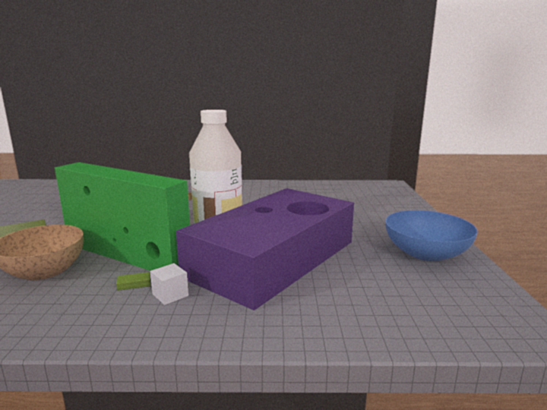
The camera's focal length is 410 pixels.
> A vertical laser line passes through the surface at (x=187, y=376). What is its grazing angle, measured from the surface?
0°.
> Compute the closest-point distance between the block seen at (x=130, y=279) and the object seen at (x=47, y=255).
5.7 centimeters.
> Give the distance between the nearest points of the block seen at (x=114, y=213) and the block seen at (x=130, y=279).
1.3 centimeters.
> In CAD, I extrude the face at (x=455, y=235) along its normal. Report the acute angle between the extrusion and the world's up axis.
50°.
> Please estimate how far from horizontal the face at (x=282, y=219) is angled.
0°.
